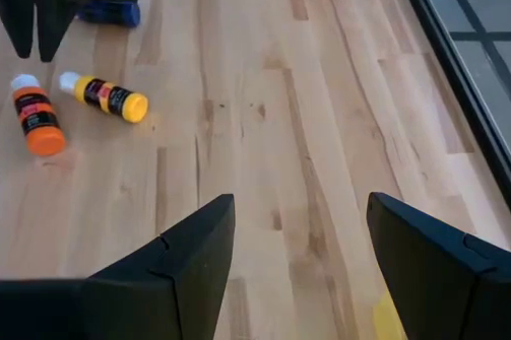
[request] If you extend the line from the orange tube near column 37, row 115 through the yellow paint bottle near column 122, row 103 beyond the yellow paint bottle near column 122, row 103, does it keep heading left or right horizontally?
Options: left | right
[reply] right
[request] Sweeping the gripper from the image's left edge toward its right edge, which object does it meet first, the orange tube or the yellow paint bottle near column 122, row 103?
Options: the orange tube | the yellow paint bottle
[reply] the orange tube
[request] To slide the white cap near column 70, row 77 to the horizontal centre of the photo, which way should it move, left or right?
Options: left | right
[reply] right
